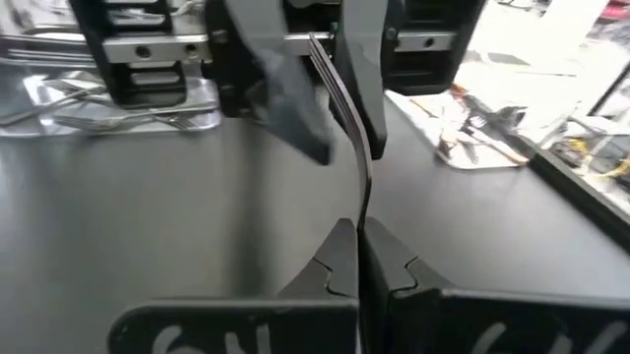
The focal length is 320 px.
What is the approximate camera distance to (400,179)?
0.390 metres

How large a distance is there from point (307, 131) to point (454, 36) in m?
0.115

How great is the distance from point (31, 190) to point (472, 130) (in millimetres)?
547

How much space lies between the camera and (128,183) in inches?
12.18

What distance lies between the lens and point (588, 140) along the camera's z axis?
2.384 metres

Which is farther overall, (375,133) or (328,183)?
(328,183)

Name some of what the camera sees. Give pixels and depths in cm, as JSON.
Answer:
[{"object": "black fork", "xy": [346, 117], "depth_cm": 11.5}]

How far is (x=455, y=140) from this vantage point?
0.470m

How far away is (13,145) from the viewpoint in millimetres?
324

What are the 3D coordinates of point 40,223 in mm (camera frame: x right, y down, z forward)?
(-229, 38, 259)

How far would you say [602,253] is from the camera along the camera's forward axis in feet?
1.149

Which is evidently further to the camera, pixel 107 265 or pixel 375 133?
pixel 107 265

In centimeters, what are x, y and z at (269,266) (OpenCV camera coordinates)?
(-4.2, 7.4, 26.4)

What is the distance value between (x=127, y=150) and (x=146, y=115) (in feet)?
0.200

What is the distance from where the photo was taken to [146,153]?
347mm

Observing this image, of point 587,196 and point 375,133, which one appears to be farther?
point 587,196

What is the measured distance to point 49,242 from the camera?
0.812ft

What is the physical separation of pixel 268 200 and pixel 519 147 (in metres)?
0.379
